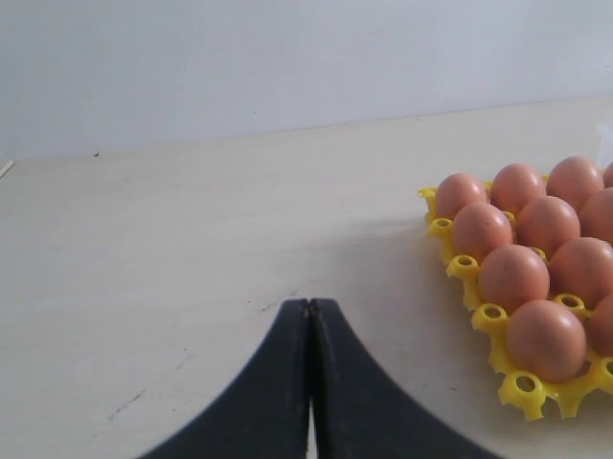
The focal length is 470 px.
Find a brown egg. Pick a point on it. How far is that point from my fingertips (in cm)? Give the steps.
Where the fingertips would meet: at (311, 333), depth ≈ 12.0 cm
Brown egg: at (546, 335), depth ≈ 25.5 cm
Forward = object depth - fingertip depth = 25.5 - 12.0 = 13.5 cm
Right of the fingertips ≈ 12.8 cm
Down from the fingertips ≈ 3.6 cm
Distance = √(forward² + right² + down²) = √(13.5² + 12.8² + 3.6²) = 18.9 cm
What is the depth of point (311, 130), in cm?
67.4
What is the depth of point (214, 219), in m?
0.494
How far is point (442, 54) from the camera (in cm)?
64.4
